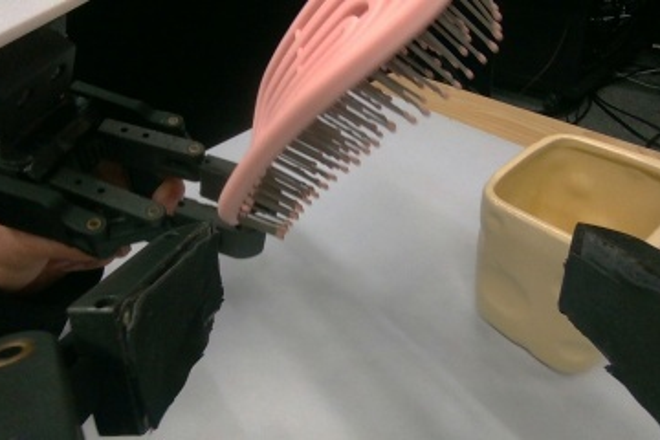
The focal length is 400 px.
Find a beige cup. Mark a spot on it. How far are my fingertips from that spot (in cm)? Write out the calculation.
Where the fingertips would meet: pixel (380, 242), depth ≈ 11.2 cm
Beige cup: pixel (574, 178), depth ≈ 24.4 cm
Forward = object depth - fingertip depth = 24.4 - 11.2 = 13.2 cm
Right of the fingertips ≈ 13.0 cm
Down from the fingertips ≈ -3.2 cm
Distance = √(forward² + right² + down²) = √(13.2² + 13.0² + (-3.2)²) = 18.8 cm
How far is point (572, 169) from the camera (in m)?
0.24
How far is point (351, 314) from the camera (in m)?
0.30
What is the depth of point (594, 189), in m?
0.24
